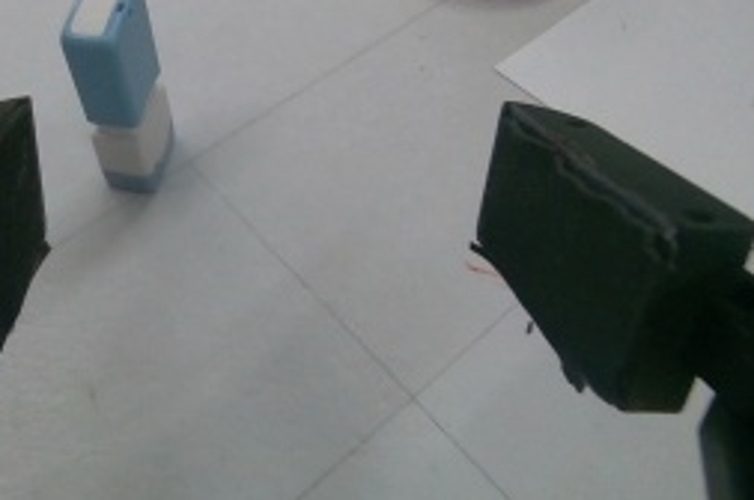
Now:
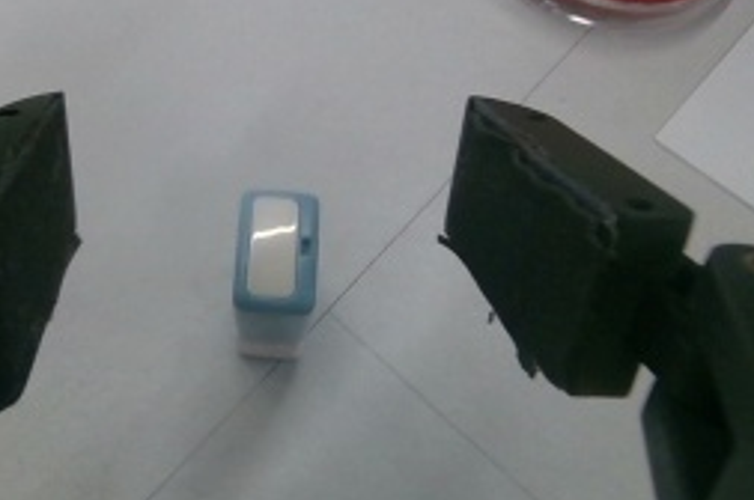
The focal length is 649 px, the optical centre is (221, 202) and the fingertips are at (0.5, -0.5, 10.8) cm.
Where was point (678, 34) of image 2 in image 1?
[529, 0]
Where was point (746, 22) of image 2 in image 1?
out of view
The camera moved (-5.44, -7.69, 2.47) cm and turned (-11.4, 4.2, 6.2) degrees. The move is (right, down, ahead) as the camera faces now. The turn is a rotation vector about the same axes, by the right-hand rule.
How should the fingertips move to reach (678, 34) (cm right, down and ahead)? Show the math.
Match in image 1: (529, 0)
Lens distortion: small
Without the rotation = (529, 0) rotated by (11.4, -4.2, -6.2) degrees = (466, -176)
Shift in x = 466 - 678 = -212 px
Pixels from centre = 466 - 221 = 245 px
Depth = (focal length · move right - pixels from centre · move ahead) / shift = (649 · (-5.44) - 245 · 2.47) / (-212) = (-3530.56 - 605.15) / (-212) = -4135.71 / (-212) = 19.5 cm
Right of the camera ≈ 13.9 cm
Down from the camera ≈ -5.1 cm
Offset = (right, down, depth) - fingertips = (13.9, -5.1, 19.5) - (0.5, -0.5, 10.8) = (13.4, -4.6, 8.7) cm
Between the fingers? no
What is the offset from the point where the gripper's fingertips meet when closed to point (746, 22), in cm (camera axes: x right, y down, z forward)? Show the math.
Match in image 1: out of view, so can't triangulate
Estimated depth ≈ 19.3 cm
Right of the camera ≈ 15.8 cm
Down from the camera ≈ -5.4 cm
Offset = (right, down, depth) - fingertips = (15.8, -5.4, 19.3) - (0.5, -0.5, 10.8) = (15.3, -4.9, 8.5) cm
Between the fingers? no
